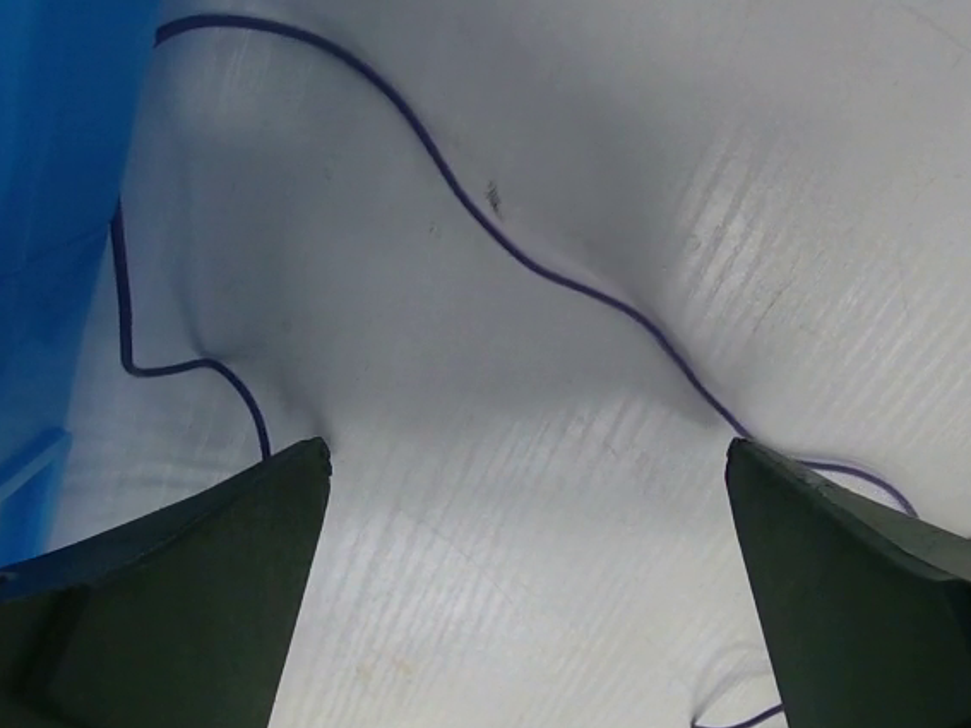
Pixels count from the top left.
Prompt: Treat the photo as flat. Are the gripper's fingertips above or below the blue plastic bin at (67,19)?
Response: The gripper's fingertips appear below the blue plastic bin at (67,19) in the photo.

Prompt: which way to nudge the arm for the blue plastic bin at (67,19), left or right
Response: Left, I think.

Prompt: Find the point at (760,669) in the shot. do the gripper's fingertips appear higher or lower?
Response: In the shot, the gripper's fingertips appear higher than the point at (760,669).

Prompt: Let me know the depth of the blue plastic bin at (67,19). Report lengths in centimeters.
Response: Close to 7.9 cm.

